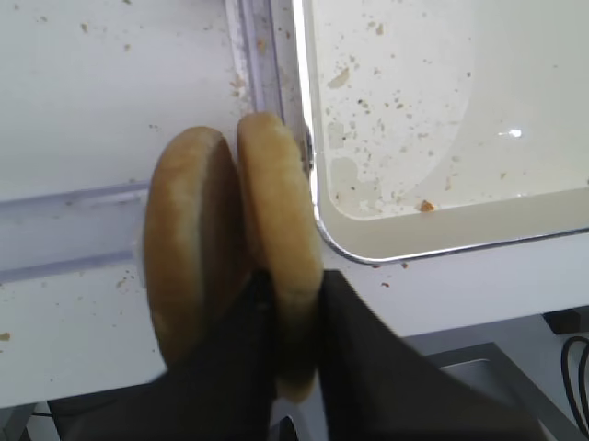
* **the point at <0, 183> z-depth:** 18.1 centimetres
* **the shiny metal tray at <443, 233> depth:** 20.0 centimetres
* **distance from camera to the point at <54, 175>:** 18.3 centimetres
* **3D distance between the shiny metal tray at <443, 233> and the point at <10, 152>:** 18.1 centimetres
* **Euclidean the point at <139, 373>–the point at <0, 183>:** 10.7 centimetres
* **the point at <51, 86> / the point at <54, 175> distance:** 3.5 centimetres
